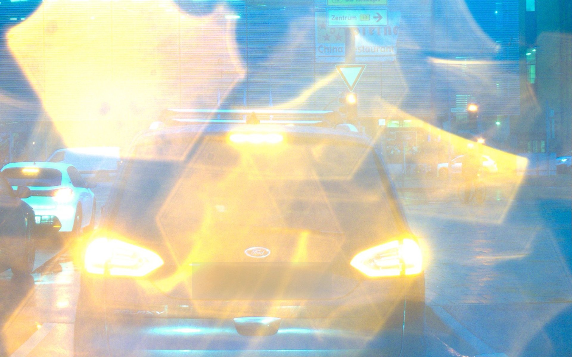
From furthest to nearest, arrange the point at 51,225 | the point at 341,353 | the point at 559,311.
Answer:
the point at 51,225 → the point at 559,311 → the point at 341,353

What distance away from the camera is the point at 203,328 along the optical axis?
4.69 meters

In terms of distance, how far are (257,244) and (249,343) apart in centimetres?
45

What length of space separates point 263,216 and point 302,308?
1.51 feet

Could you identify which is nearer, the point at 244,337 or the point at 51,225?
the point at 244,337

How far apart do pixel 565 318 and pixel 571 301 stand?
74cm

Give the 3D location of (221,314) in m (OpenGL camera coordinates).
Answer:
(-0.29, -0.64, -4.69)

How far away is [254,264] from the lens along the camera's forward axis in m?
4.73

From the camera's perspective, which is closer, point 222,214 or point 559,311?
point 222,214

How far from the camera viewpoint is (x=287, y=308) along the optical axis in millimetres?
4712

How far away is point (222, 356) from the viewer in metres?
4.68

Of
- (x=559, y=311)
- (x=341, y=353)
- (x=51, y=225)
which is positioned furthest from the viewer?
(x=51, y=225)

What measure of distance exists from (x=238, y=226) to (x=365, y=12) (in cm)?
2288

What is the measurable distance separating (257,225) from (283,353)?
60cm

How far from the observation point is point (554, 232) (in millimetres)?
17619

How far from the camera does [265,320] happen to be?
15.3ft

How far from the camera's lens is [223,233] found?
4.72 metres

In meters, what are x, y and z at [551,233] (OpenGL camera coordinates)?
(4.56, -1.00, -17.44)

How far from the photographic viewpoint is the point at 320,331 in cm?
466

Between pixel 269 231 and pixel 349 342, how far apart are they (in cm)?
63

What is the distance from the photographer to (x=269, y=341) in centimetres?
469

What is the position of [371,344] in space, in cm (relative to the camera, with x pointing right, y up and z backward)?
(40, -78, -473)

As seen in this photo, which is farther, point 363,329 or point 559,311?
point 559,311
